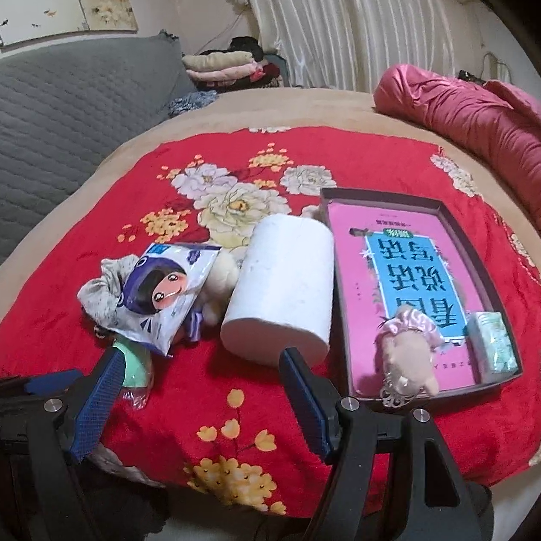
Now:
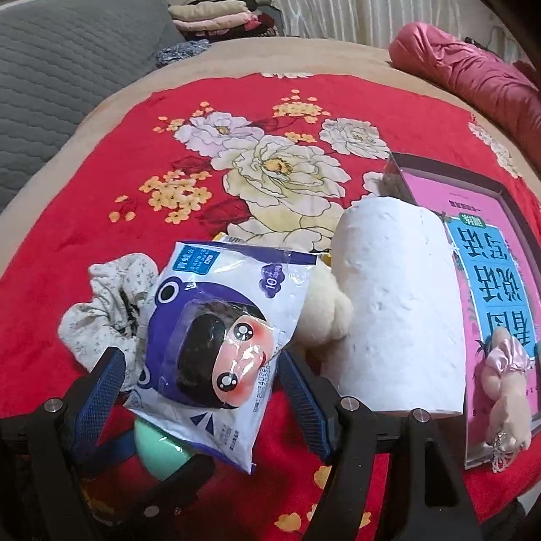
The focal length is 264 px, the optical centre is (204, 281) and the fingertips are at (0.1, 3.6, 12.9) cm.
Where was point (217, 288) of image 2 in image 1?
[165, 260]
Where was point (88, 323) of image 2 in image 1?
[96, 290]
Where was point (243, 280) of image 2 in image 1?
[179, 257]
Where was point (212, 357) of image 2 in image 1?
[154, 286]
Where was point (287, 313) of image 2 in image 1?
[199, 273]
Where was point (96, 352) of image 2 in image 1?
[98, 304]
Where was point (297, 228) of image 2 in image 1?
[239, 245]
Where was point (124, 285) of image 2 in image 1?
[120, 269]
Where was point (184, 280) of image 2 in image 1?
[150, 256]
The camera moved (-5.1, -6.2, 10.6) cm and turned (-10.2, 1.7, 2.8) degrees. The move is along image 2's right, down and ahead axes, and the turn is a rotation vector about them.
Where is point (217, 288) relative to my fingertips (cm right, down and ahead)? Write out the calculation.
In image 1: (165, 260)
Lens distortion: small
With the camera's turn undone = (165, 260) rotated by (10.2, -1.7, -2.8) degrees = (153, 214)
Shift in y = 214 - 288 = -74 px
Pixels from centre = 214 - 281 = -67 px
Depth = (focal length * move down - pixels from centre * move ahead) / shift = (264 * (-6.2) - (-67) * 10.6) / (-74) = (-1636.8 - (-710.2)) / (-74) = -926.6 / (-74) = 12.5 cm
Right of the camera = (x - centre x) * depth / focal length = (217 - 204) * 12.5 / 264 = 0.6 cm
Down from the camera = (y - centre y) * depth / focal length = (288 - 281) * 12.5 / 264 = 0.3 cm
Offset = (right, down, depth) - fingertips = (0.6, 0.3, 12.5) - (0.1, 3.6, 12.9) = (0.5, -3.3, -0.4) cm
Between the fingers? no
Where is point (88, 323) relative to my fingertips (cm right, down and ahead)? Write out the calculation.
In image 1: (96, 290)
Lens distortion: small
With the camera's turn undone = (96, 290) rotated by (10.2, -1.7, -2.8) degrees = (85, 248)
Shift in y = 248 - 323 = -75 px
Pixels from centre = 248 - 281 = -33 px
Depth = (focal length * move down - pixels from centre * move ahead) / shift = (264 * (-6.2) - (-33) * 10.6) / (-75) = (-1636.8 - (-349.8)) / (-75) = -1287 / (-75) = 17.2 cm
Right of the camera: about -8.2 cm
Down from the camera: about 3.0 cm
Offset = (right, down, depth) - fingertips = (-8.2, 3.0, 17.2) - (0.1, 3.6, 12.9) = (-8.3, -0.6, 4.3) cm
Between the fingers? no
